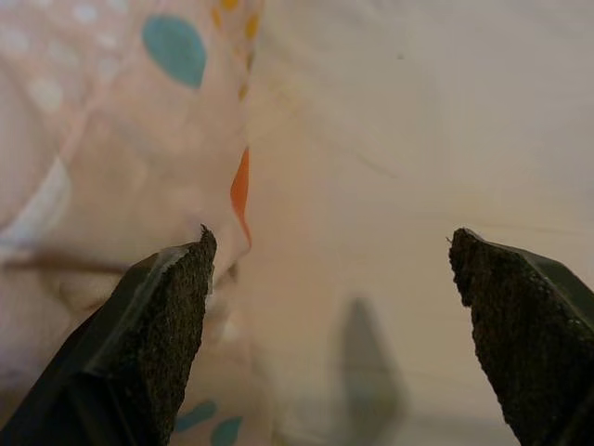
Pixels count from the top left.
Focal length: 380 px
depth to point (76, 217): 8.2 centimeters
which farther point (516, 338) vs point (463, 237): point (463, 237)
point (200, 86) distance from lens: 13.3 centimeters
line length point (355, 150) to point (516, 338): 17.3 centimeters
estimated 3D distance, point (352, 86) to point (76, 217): 23.6 centimeters
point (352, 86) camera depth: 27.8 centimeters
